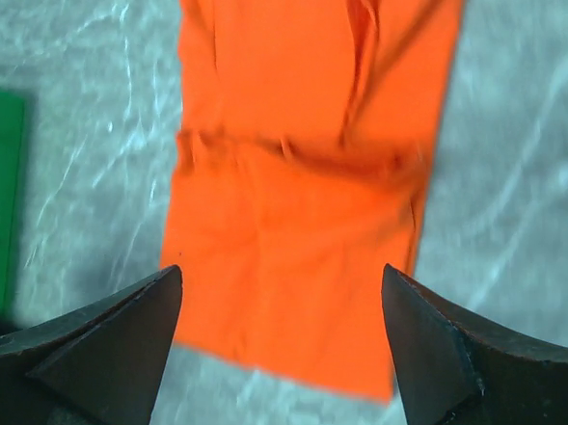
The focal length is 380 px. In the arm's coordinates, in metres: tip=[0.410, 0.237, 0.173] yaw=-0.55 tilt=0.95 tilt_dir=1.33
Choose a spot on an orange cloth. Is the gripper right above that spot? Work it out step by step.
Orange cloth: at (314, 98)
Where the gripper would land: (365, 256)
Gap right in the picture ~ -0.039 m
Gap up in the picture ~ 0.123 m
Picture right, in the arm's axes = (cos(yaw), sin(yaw)) = (cos(-0.55), sin(-0.55)) = (0.853, -0.523)
Picture up, in the arm's axes = (-sin(yaw), cos(yaw)) = (0.523, 0.853)
Move = gap right * picture right + gap up * picture up = -0.039 * (0.853, -0.523) + 0.123 * (0.523, 0.853) = (0.031, 0.125) m
Target = tip + move = (0.410, 0.237) + (0.031, 0.125) = (0.441, 0.362) m
Length of the move = sqrt(0.031**2 + 0.125**2) = 0.129 m
Lined up (within 0.02 m)? 0.129 >= 0.02, so no
